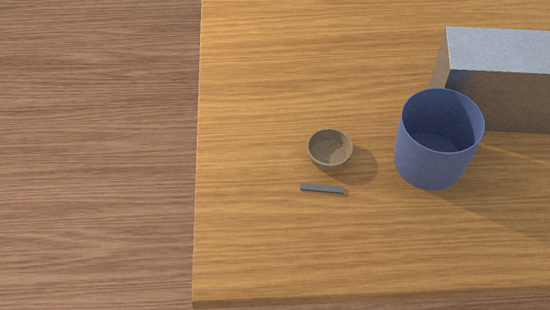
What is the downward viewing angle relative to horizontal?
56°
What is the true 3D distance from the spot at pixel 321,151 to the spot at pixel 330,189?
3 inches
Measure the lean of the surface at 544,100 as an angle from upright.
0°
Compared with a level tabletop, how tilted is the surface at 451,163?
89°
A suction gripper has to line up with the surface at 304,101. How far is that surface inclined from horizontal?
0°
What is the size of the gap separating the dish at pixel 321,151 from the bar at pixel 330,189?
1 inch
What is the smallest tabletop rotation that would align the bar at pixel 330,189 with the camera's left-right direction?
6°
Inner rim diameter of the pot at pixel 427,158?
5 inches
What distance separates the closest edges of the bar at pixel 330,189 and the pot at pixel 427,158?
4 inches
